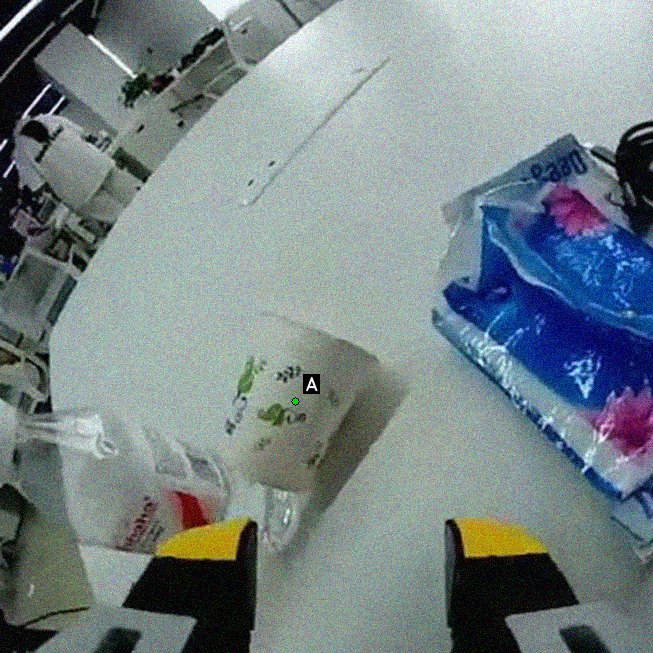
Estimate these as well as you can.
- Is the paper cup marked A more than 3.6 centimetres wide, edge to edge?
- Yes
